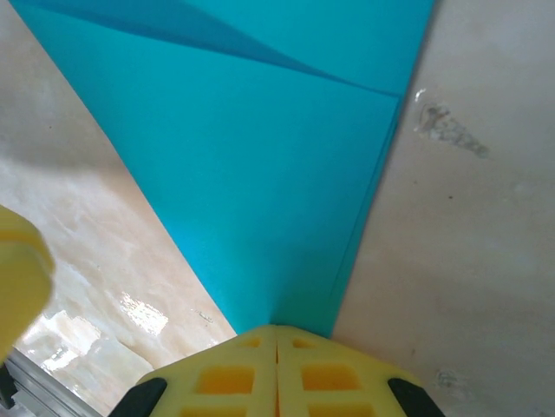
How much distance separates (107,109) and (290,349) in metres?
0.076

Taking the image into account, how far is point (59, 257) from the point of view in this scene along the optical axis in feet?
0.463

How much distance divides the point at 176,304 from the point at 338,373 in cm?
6.2

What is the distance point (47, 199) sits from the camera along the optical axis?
12.6 cm

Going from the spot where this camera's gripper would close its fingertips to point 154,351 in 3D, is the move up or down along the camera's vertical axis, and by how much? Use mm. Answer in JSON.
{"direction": "down", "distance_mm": 19}

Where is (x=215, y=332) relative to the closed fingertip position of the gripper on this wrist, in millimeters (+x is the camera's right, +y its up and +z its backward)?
(-20, -2, -14)

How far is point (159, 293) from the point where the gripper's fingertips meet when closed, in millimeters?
46

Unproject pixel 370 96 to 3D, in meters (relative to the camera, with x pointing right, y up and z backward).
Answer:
(0.015, 0.019, -0.056)

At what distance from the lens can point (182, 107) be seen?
2.98 inches

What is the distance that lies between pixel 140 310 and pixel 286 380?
0.082 m

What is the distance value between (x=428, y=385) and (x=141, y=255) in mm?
88

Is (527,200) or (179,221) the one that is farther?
(179,221)

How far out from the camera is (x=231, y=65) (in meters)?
0.066

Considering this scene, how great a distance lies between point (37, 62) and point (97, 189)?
3.9cm

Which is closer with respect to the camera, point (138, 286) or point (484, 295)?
point (484, 295)

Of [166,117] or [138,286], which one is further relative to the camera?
[138,286]

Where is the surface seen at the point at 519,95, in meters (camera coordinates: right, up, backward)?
(0.034, 0.016, -0.047)

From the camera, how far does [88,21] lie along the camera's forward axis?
79 millimetres

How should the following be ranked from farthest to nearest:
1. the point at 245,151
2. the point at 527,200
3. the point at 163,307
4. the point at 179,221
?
the point at 163,307 → the point at 179,221 → the point at 245,151 → the point at 527,200

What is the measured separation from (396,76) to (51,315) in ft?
0.643

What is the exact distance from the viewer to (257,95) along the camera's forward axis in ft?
0.215

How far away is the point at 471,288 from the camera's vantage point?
0.061 meters

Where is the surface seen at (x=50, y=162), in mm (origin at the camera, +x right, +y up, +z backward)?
(-77, 17, -114)

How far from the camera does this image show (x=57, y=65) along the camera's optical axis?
0.301 feet

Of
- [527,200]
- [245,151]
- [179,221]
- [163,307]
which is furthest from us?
[163,307]

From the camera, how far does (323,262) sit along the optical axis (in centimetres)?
7.5

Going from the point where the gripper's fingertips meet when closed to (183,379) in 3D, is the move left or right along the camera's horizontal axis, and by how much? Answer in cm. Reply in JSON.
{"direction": "left", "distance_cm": 1.8}
